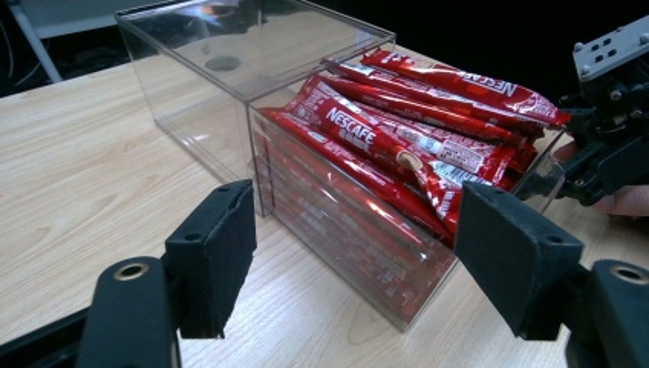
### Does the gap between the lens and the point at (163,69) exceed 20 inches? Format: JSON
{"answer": false}

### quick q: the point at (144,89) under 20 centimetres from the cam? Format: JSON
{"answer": false}

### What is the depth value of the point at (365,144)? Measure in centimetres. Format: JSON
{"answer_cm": 18.4}

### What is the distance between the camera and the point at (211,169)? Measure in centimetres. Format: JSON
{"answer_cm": 29.9}

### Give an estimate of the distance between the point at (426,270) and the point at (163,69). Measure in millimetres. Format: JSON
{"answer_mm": 243}

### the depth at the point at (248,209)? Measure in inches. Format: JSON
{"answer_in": 3.8}

